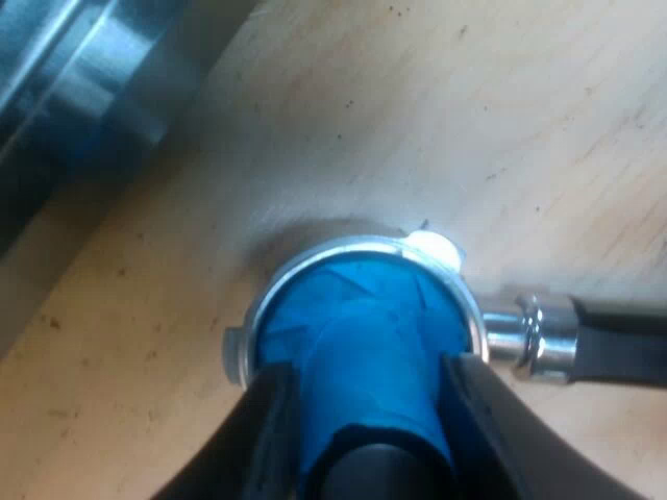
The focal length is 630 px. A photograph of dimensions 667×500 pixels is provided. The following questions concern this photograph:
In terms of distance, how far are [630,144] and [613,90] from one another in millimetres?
17

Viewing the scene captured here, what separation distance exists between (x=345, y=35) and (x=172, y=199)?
68 mm

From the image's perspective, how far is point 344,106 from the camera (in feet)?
0.599

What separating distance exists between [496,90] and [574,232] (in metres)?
0.050

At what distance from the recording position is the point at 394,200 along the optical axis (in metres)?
0.187

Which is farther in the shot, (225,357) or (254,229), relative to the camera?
(254,229)

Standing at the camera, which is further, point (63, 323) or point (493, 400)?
point (63, 323)

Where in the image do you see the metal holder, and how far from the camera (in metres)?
(323,250), 0.152 metres

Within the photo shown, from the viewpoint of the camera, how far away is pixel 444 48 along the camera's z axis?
18.5 centimetres

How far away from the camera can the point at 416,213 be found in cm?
18.8

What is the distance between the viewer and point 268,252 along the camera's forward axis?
183 mm

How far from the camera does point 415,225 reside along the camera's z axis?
0.188 m

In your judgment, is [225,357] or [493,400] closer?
[493,400]

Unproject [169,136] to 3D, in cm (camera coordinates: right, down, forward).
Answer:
(-4.8, -3.6, 17.6)

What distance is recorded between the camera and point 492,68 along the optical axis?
188 mm

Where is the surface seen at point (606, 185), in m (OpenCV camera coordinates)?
(0.081, -0.025, 0.196)

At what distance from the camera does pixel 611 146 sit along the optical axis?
0.640 feet

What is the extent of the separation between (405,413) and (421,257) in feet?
0.206
